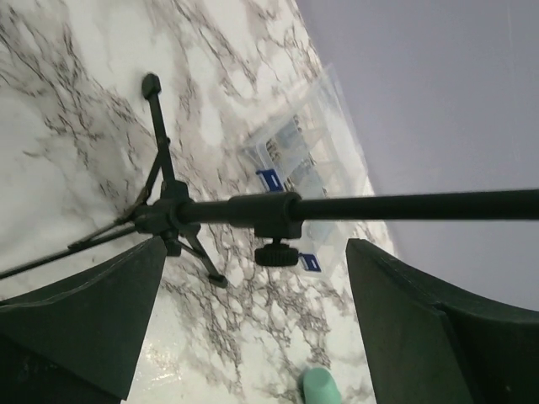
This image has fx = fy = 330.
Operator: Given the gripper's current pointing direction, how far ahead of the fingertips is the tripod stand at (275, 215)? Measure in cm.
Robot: 1.3
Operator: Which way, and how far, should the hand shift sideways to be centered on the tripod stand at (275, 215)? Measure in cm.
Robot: right: 0.8
